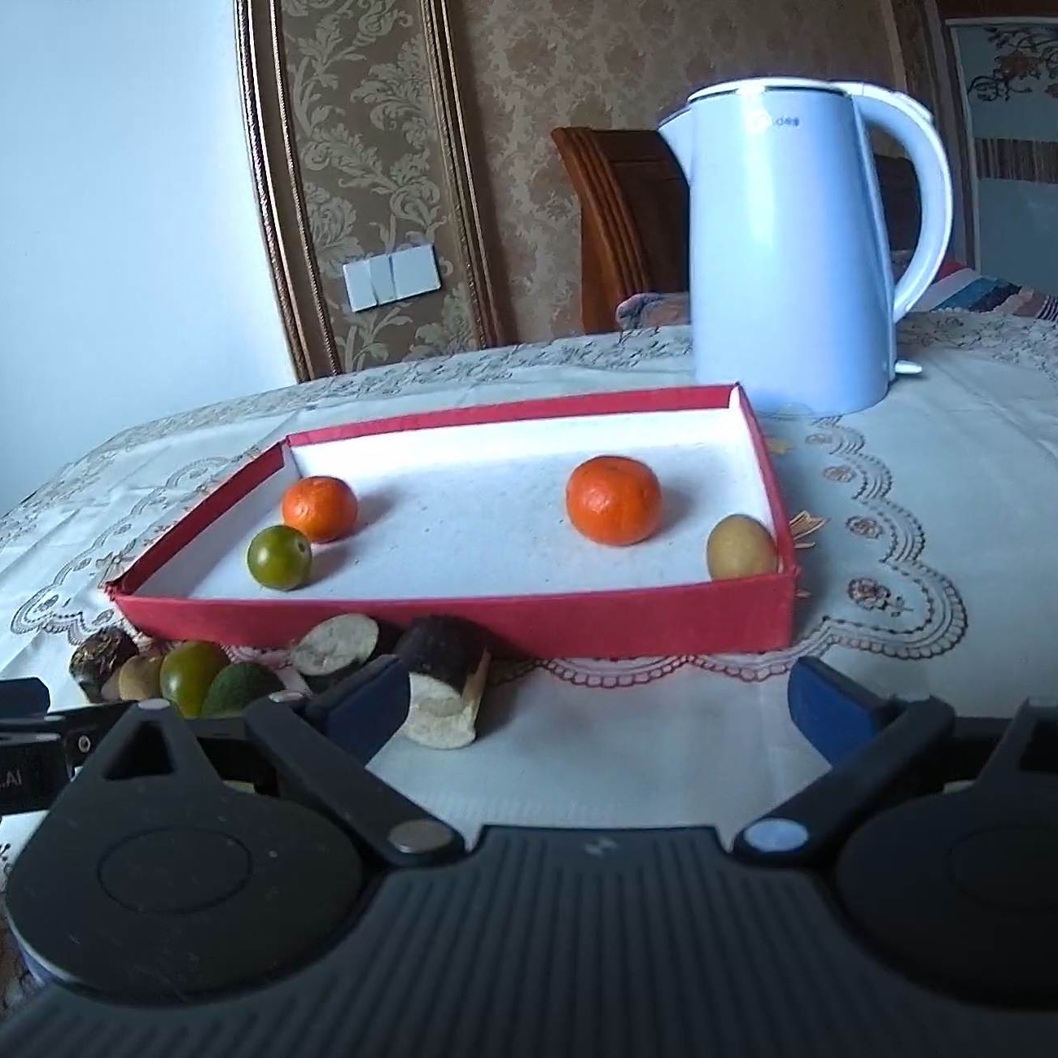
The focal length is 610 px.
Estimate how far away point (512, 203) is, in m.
1.146
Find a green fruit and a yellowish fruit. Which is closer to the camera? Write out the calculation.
Green fruit: at (280, 556), depth ≈ 26.4 cm
Yellowish fruit: at (741, 548), depth ≈ 21.4 cm
Depths: 21.4 < 26.4
Answer: yellowish fruit
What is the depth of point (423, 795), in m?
0.166
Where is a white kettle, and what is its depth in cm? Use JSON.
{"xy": [795, 303], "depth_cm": 36.5}
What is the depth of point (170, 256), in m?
0.800
